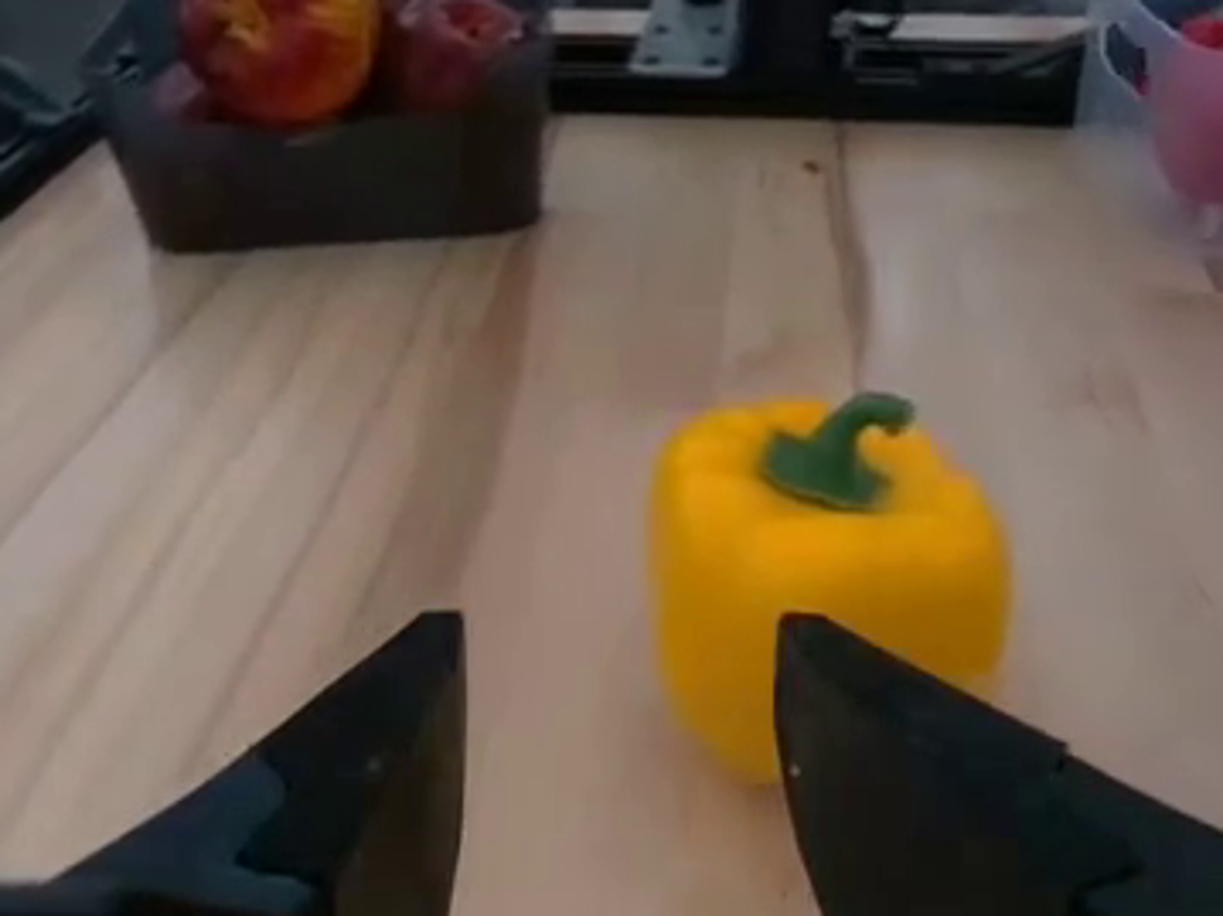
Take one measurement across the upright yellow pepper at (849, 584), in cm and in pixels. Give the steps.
Physical size ≈ 7.1 cm
Edges: (651, 600), (1011, 571)
Size in the image = sqrt((1011 - 651)^2 + (600 - 571)^2) = 361 px
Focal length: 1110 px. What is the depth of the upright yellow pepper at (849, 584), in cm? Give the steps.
Depth = focal length * physical size / size in the image = 1110 * 7.1 / 361 = 21.8 cm
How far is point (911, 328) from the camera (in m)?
0.41
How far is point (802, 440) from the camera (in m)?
0.23
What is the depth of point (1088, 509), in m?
0.33
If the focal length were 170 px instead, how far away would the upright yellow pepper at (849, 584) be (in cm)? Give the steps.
Depth = focal length * physical size / size in the image = 170 * 7.1 / 361 = 3.3 cm
